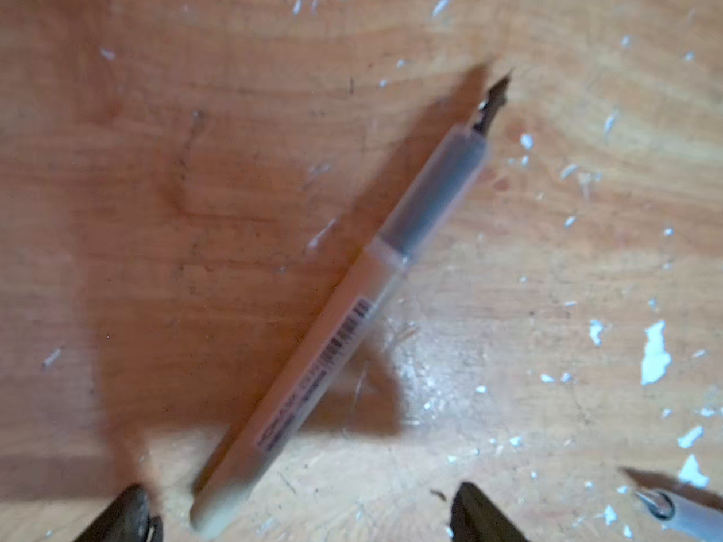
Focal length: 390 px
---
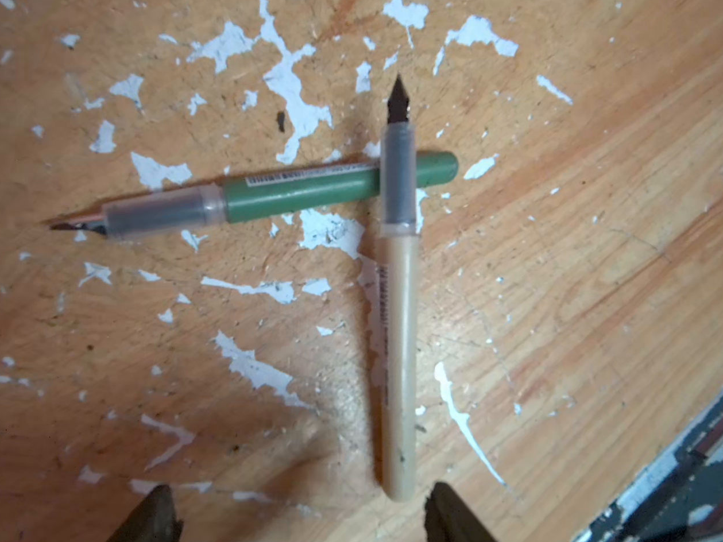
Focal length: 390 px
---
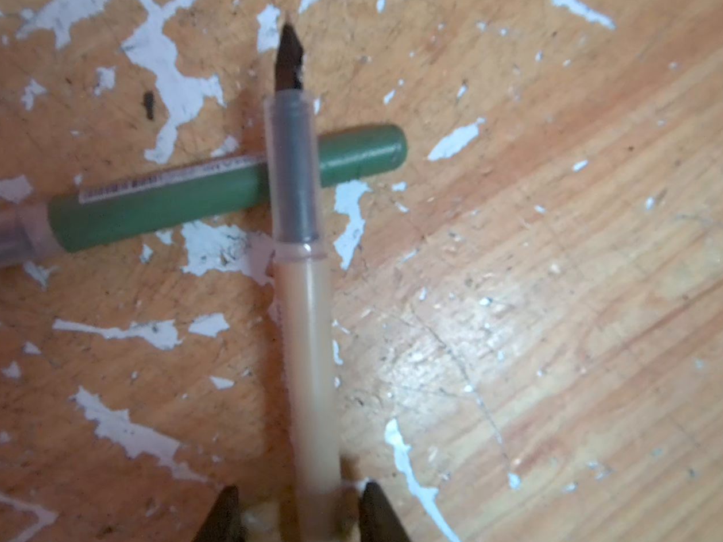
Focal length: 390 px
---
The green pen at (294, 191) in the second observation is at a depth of 11.5 cm.
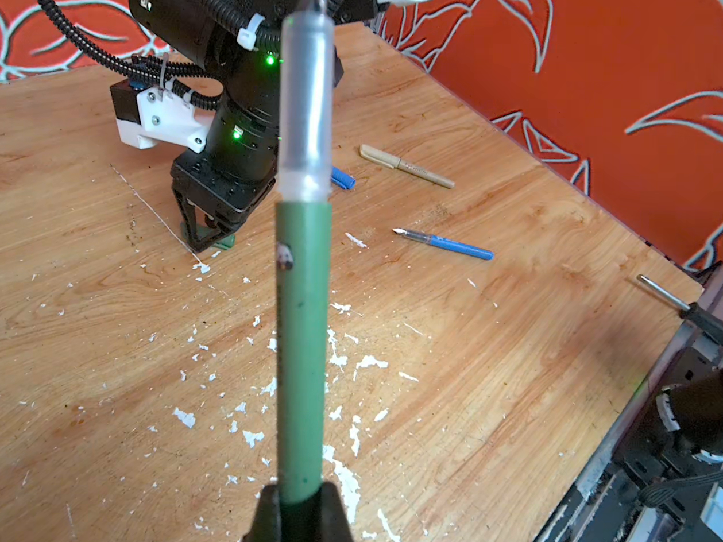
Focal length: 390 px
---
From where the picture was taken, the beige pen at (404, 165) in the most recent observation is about 55.2 cm away.
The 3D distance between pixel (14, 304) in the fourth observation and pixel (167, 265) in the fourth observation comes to 13.3 cm.
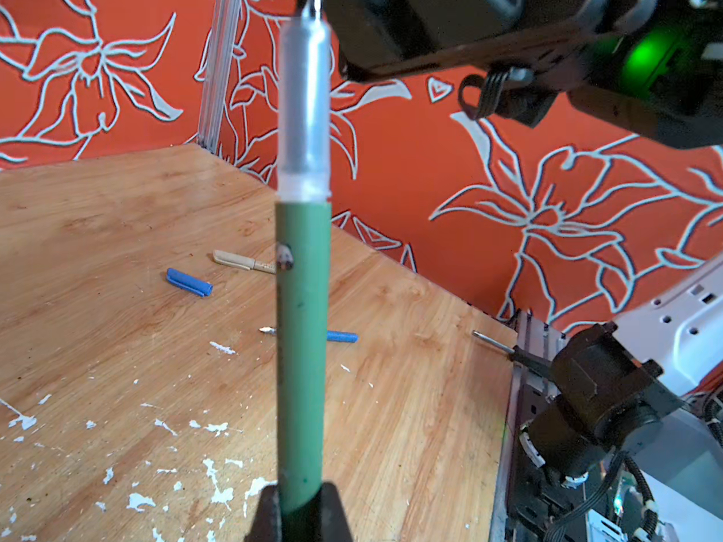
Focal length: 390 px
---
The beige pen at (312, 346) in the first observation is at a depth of 9.0 cm.
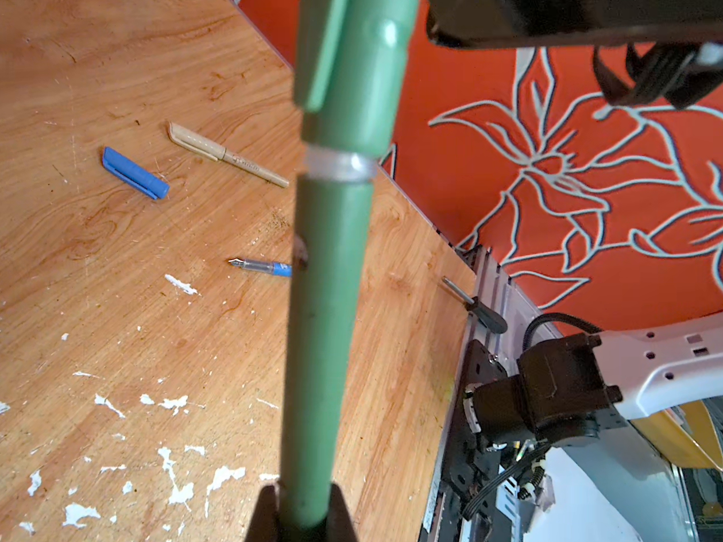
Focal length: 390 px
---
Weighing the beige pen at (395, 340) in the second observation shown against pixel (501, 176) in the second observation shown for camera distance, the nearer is the beige pen at (395, 340) in the second observation shown.
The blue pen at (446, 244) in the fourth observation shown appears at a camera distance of 48.4 cm.
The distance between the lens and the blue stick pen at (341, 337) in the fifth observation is 47.1 cm.
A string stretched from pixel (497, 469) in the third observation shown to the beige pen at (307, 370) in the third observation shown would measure 6.1 cm.
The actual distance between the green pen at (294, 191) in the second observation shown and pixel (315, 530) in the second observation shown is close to 10.2 cm.
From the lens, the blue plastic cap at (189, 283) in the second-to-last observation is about 43.4 cm away.
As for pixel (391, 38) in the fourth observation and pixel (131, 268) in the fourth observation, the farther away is pixel (391, 38) in the fourth observation.
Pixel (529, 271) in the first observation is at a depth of 11.0 cm.
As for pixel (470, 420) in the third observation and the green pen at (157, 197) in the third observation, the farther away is pixel (470, 420) in the third observation.
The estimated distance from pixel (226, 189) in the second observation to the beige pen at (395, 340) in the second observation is 6.7 cm.
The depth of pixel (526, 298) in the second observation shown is 16.0 cm.
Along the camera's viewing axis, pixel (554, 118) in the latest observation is 59.0 cm out.
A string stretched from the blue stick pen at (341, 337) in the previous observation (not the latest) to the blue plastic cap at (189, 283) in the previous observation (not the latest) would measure 19.3 cm.
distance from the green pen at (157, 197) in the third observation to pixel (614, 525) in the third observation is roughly 14.5 cm
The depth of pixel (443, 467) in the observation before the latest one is 39.0 cm.
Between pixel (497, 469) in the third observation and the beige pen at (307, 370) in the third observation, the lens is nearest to the beige pen at (307, 370) in the third observation.
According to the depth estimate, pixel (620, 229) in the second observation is 18.1 cm from the camera.
